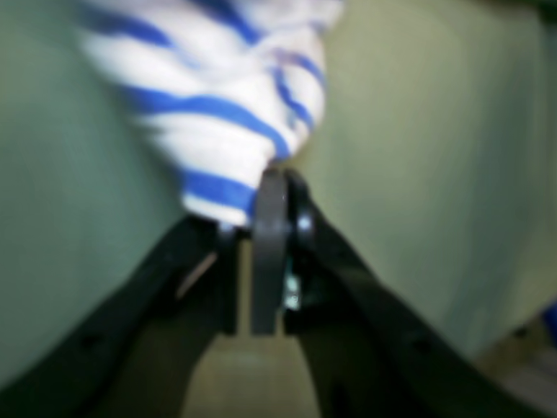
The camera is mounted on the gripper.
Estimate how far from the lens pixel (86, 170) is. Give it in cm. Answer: 9.7 cm
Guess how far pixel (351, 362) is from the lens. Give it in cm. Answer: 7.3 cm
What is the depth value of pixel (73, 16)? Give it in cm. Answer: 9.2 cm
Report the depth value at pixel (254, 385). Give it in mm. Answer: 132 mm
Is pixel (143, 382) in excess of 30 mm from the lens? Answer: yep
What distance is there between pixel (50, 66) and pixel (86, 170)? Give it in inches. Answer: 1.0 in
